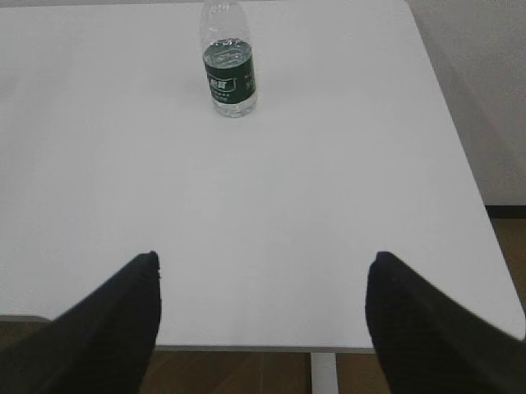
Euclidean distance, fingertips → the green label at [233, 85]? roughly 38.1 cm
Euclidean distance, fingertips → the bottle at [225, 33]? roughly 36.9 cm
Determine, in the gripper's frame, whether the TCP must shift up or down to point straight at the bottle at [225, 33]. up
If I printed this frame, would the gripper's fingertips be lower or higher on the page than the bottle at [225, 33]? lower
